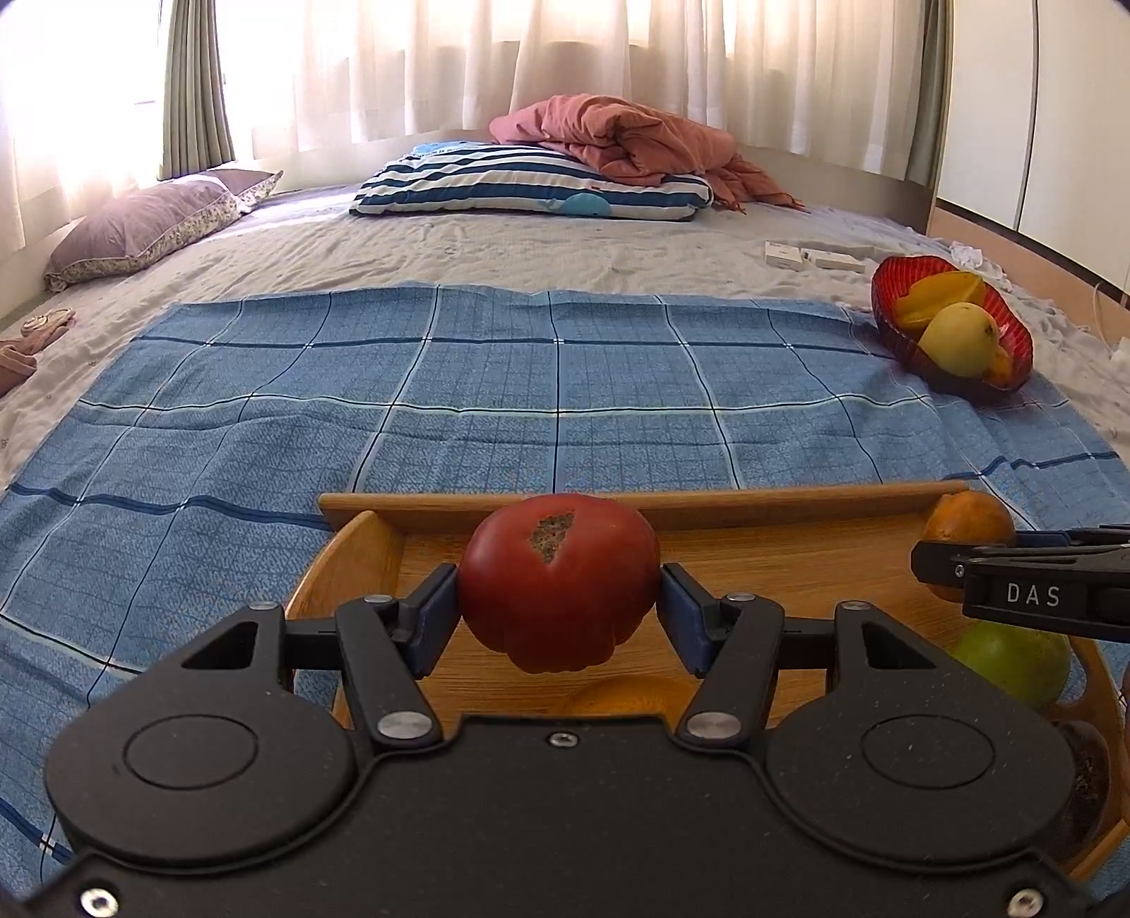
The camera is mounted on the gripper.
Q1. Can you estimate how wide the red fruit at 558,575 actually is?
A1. 0.054 metres

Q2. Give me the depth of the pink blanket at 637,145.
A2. 0.867 metres

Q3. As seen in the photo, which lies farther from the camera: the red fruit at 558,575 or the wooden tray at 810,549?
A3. the wooden tray

